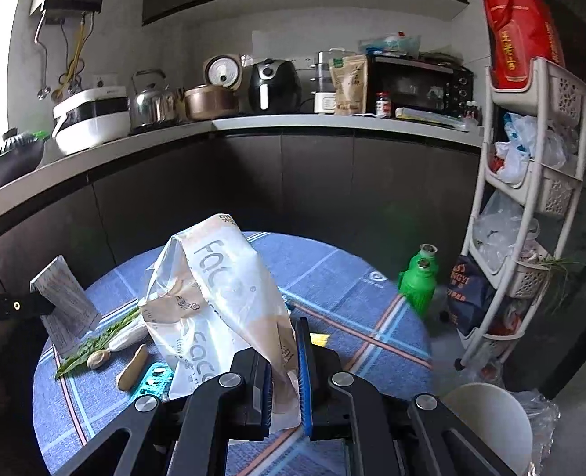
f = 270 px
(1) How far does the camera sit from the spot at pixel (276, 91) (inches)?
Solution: 45.6in
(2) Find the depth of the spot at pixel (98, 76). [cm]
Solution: 91.5cm
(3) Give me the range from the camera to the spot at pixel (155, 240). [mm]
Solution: 826mm
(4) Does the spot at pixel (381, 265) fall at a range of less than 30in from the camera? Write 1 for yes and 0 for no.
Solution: 0
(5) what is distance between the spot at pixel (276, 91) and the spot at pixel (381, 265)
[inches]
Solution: 38.2in
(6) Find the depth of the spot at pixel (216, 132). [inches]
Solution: 45.0in
